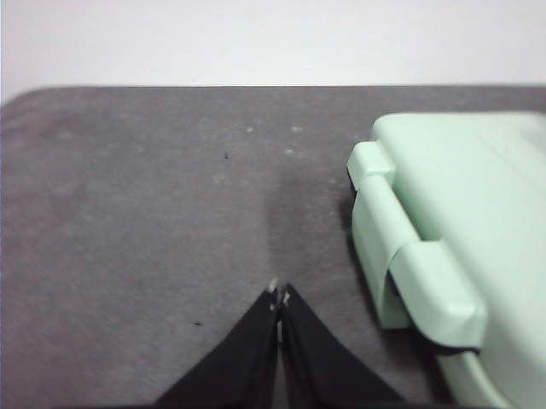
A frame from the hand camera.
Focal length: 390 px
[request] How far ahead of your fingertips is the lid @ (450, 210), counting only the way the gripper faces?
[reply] 9.4 centimetres.
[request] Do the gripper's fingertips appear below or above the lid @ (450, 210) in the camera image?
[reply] Below.
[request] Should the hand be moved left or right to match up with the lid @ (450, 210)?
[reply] Right.
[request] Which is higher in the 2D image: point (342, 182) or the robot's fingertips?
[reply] Point (342, 182).
